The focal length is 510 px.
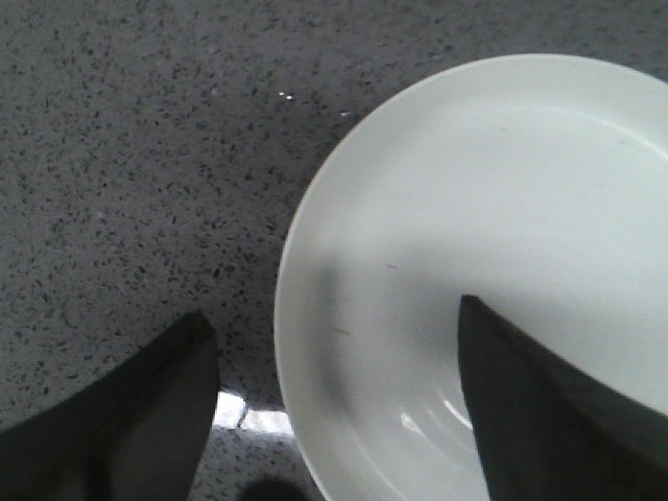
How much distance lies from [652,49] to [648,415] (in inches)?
7.17

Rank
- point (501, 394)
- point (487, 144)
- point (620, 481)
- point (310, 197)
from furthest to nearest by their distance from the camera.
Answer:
point (487, 144) → point (310, 197) → point (501, 394) → point (620, 481)

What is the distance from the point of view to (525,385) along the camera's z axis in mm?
89

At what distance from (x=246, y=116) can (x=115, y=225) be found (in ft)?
0.214

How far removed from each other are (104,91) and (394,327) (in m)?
0.145

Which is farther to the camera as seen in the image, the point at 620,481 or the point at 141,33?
the point at 141,33

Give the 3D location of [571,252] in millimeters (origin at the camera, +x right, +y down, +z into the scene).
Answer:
(87, 9, 189)

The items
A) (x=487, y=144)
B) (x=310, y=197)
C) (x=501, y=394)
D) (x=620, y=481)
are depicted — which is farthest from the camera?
(x=487, y=144)

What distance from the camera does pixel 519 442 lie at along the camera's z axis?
9.0 centimetres

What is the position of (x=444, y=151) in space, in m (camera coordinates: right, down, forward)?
(0.041, -0.028, 0.193)

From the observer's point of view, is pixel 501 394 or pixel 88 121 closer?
pixel 501 394

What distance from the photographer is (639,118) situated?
187 mm

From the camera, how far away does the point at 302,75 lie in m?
0.202

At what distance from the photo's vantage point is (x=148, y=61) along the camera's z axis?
20.5 cm

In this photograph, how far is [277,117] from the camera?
20.0 centimetres

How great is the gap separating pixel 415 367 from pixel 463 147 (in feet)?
0.274

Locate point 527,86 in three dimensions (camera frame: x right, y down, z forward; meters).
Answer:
(0.071, -0.052, 0.190)

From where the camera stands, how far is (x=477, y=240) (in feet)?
0.625

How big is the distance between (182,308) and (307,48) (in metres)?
0.112

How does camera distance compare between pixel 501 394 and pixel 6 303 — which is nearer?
pixel 501 394

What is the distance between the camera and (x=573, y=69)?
186 mm

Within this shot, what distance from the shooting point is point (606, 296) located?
0.186 meters

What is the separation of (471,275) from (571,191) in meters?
0.049
